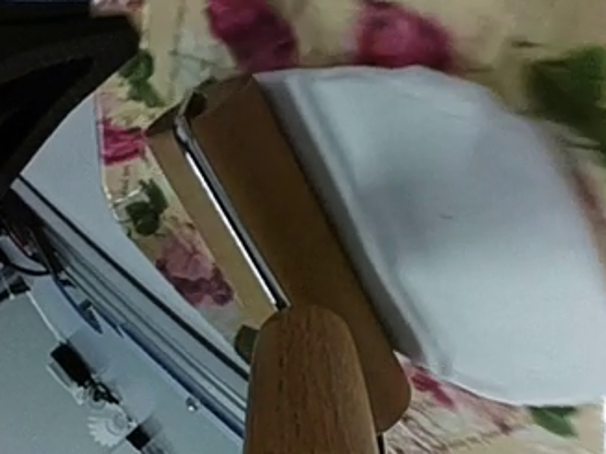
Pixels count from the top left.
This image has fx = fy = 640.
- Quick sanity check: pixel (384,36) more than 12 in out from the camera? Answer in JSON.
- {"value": false}
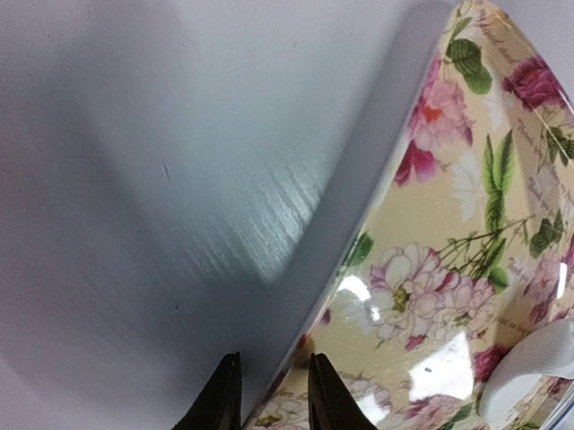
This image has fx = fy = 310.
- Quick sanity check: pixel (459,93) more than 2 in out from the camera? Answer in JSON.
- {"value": true}
